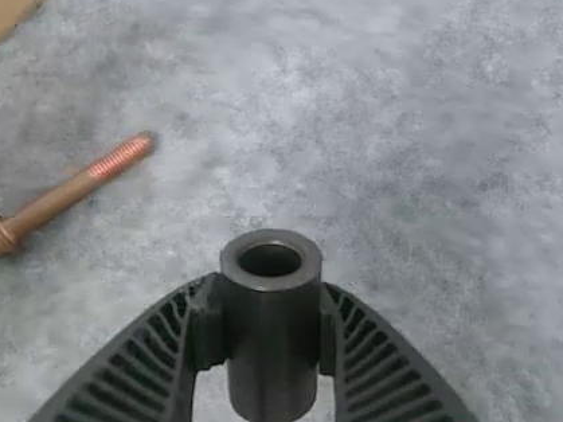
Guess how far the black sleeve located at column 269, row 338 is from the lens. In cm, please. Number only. 12
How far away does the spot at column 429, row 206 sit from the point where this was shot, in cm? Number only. 23
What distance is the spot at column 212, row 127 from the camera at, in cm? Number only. 25
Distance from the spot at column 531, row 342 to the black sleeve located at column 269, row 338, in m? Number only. 0.13
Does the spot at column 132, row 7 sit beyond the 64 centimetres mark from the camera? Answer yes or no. No.
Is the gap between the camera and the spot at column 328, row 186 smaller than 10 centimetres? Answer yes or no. No.
